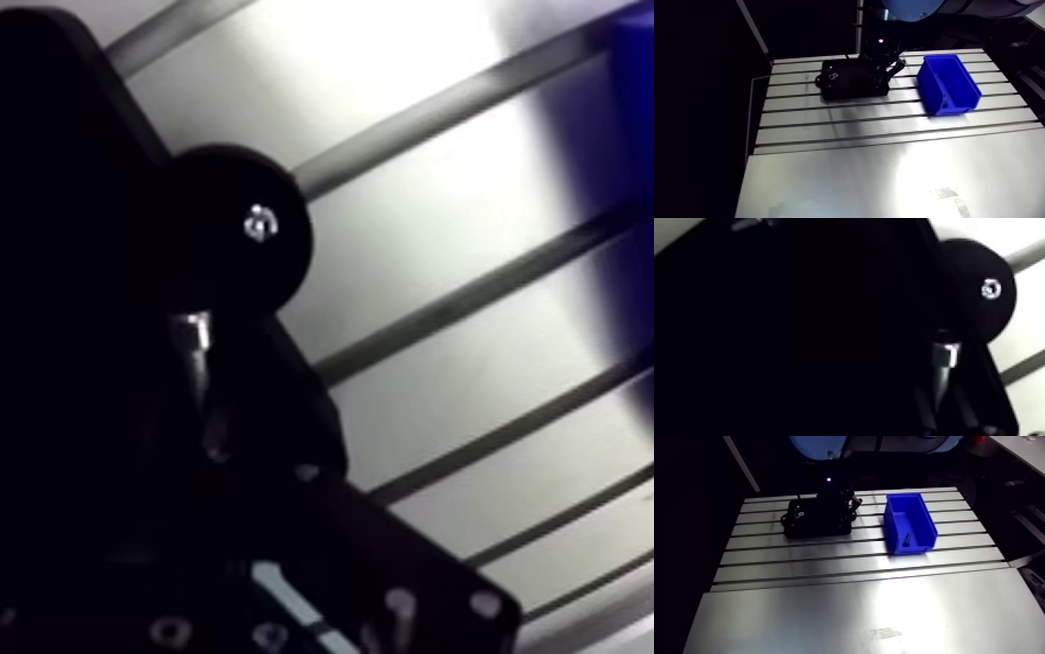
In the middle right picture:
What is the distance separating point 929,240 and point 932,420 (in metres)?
0.065

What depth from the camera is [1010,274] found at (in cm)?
15.3

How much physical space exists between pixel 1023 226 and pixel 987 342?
4.9 centimetres

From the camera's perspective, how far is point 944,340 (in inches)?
6.11

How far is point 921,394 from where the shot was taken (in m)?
0.166

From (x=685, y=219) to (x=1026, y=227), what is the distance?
0.429ft

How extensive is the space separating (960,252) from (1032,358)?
7.1 centimetres

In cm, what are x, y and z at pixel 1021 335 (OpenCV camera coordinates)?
(7.5, 0.3, 17.4)

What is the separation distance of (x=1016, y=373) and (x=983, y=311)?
4.9 centimetres

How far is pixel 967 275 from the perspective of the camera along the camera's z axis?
0.152 meters

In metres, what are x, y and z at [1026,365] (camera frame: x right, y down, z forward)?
(0.083, 0.017, 0.186)

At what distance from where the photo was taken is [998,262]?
0.151 meters

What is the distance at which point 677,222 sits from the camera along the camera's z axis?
0.146m

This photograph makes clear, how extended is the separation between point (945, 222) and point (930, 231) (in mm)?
13

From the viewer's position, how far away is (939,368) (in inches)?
6.21

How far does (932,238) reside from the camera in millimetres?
145

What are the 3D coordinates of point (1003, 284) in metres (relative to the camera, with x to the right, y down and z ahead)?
(0.059, -0.017, 0.154)

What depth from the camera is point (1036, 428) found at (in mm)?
197
